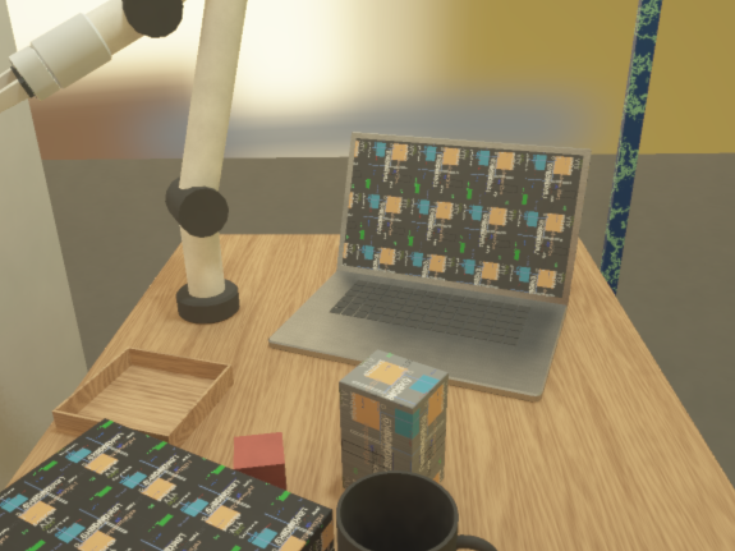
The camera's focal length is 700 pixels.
I'd like the distance from the camera to the tray at (147,395). Report lengths in centimeters.
~83.0 centimeters.
how far is it the tray at (147,395) to the laptop at (450,261)
Report lengths in centimeters.
~48.1 centimeters.
closer to camera: the laptop at (450,261) or the box at (393,418)?
The box.
Depth estimate for the point at (206,485), please. Report lengths in centimeters.
~61.7 centimeters.
So how far away from us is the point at (124,440) in this picture (centimeters)?
~67.4 centimeters.
Guess how far the point at (477,541) is from the lens. Report lengths in centimeters.
~51.4 centimeters.
